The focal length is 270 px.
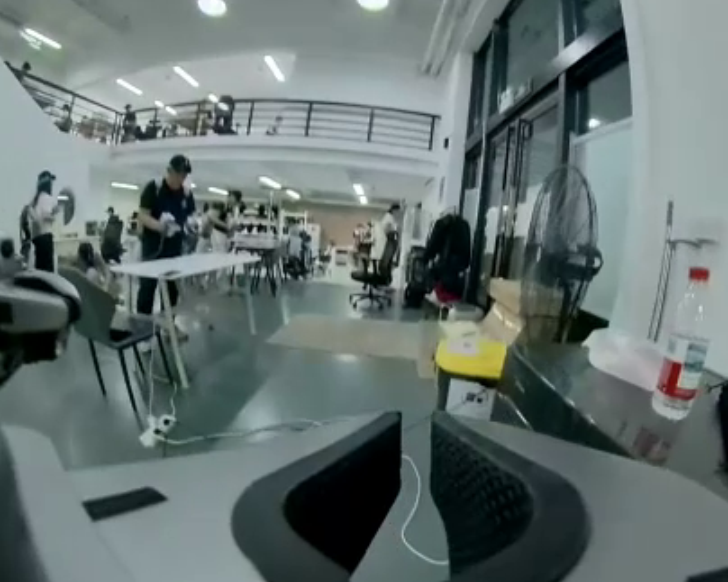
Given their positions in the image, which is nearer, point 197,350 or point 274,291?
point 197,350

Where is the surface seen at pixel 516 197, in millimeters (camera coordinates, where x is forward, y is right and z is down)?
(2364, 1493, -955)

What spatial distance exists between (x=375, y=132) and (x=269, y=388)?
5024 millimetres

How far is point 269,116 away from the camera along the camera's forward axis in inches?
202.83

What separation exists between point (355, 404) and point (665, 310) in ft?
5.624

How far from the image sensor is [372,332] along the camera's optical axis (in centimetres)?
302.8

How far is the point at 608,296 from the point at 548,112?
1.738 metres

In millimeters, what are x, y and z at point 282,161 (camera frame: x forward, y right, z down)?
(5268, -1721, -2591)

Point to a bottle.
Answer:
(680,345)

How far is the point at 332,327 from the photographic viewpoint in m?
3.122

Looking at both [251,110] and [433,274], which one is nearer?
[433,274]

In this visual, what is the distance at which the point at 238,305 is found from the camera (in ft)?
11.866

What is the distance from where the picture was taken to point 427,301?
414.1 centimetres

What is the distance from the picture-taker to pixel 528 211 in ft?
7.063

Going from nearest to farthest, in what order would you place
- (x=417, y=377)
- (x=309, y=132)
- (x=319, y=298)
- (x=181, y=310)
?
(x=417, y=377)
(x=181, y=310)
(x=319, y=298)
(x=309, y=132)

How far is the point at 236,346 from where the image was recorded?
243.1 cm

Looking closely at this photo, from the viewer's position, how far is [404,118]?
15.791 feet

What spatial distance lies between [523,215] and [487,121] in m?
1.670
